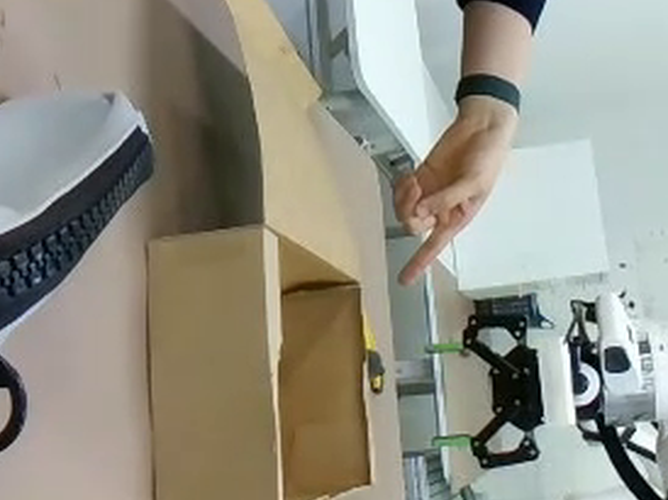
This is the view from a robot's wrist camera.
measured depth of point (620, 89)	337 centimeters
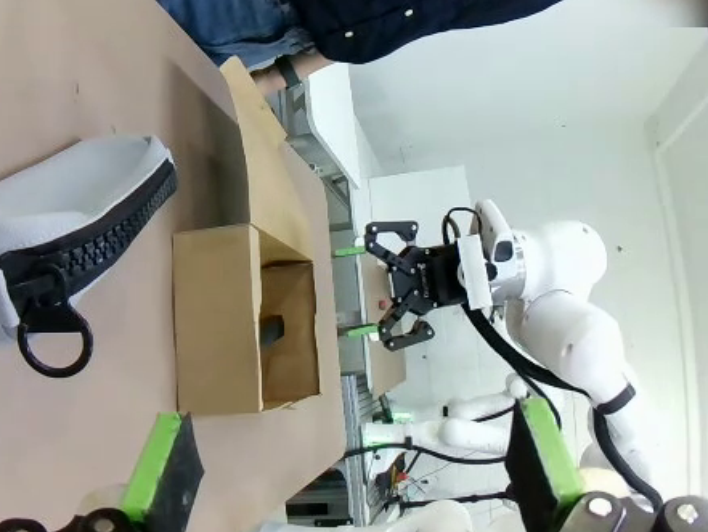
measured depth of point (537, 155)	344 centimeters
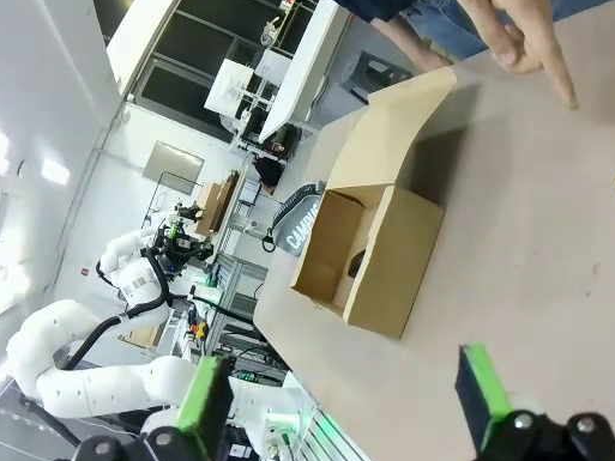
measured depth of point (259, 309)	115 centimeters
